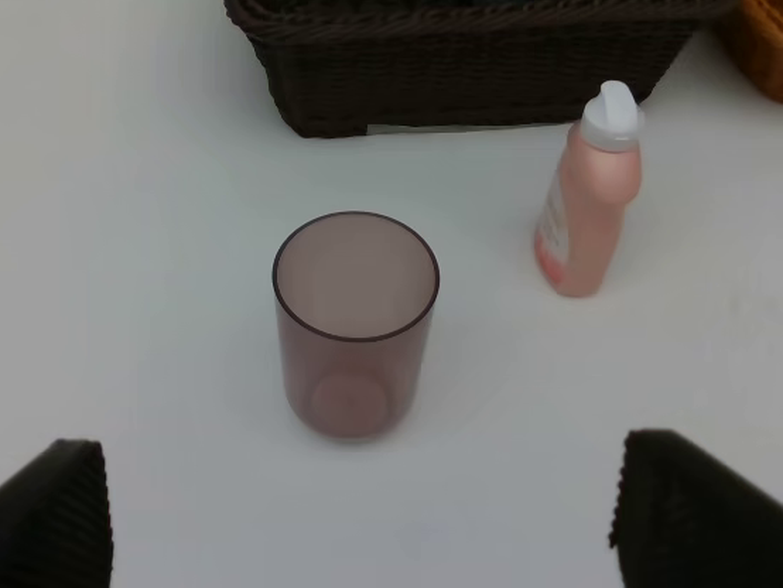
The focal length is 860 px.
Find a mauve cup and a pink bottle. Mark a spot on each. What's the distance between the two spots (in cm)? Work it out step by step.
Mauve cup: pixel (356, 277), depth: about 40.0 cm
Pink bottle: pixel (599, 171), depth: about 41.3 cm
Gap across the image: about 12.7 cm
Depth gap = 41.3 - 40.0 = 1.3 cm
Total distance = sqrt(gap across the image^2 + depth gap^2) = sqrt(12.7^2 + 1.3^2) = 12.8 cm
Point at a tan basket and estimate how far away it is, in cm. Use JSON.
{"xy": [749, 33], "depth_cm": 58.2}
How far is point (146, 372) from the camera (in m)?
0.44
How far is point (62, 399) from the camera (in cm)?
42.5
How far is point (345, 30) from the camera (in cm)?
46.0
